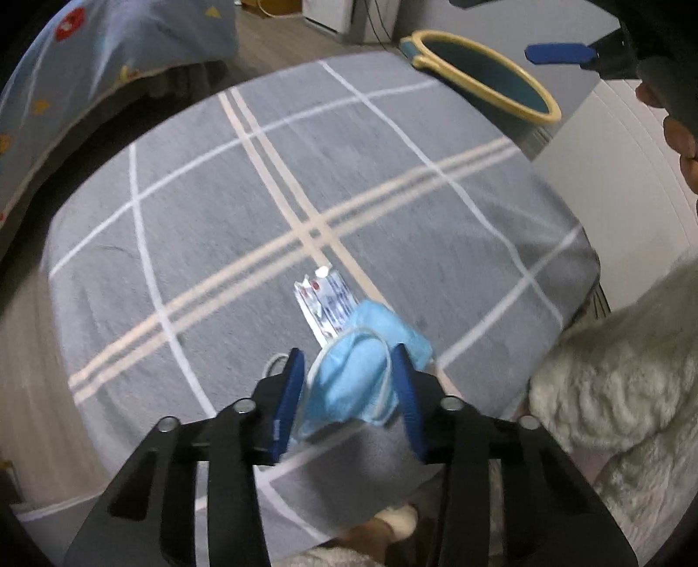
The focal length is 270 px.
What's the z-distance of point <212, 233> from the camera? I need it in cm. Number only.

17.5

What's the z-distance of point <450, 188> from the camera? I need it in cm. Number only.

20.5

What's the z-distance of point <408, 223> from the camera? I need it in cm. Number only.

19.2

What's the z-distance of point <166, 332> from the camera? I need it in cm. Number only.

14.9

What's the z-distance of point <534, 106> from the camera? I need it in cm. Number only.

30.6

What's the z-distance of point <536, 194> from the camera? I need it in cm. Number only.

21.5

